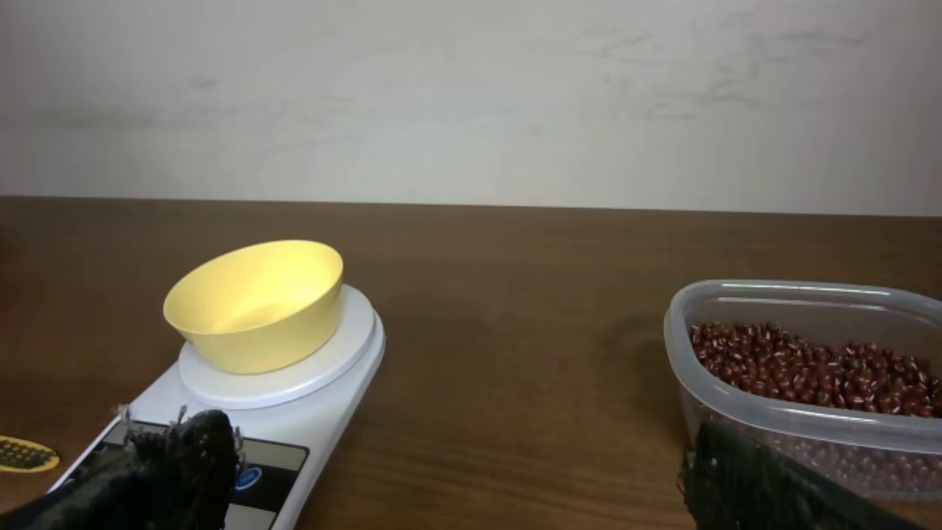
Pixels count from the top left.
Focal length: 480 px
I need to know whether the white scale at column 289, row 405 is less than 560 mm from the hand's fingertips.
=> yes
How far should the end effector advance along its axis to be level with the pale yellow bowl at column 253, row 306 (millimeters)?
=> 260 mm
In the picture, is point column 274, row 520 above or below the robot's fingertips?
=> below
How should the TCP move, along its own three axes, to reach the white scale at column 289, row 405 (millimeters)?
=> left: 117 mm, down: 143 mm, forward: 173 mm
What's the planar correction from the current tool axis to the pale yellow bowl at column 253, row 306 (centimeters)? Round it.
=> left: 17 cm, down: 12 cm
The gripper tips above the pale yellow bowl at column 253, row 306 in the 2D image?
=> no
